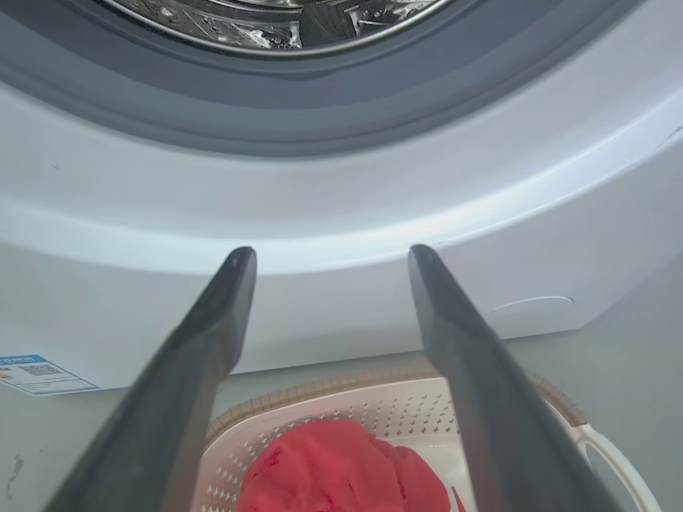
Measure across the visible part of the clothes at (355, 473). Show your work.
Real size ≈ 15.2 cm
Endpoints: (246, 473), (435, 473)
Size in the image = 435 - 246 = 189 px
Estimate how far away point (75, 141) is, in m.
0.185
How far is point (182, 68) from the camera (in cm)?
20.7
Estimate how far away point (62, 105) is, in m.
0.169
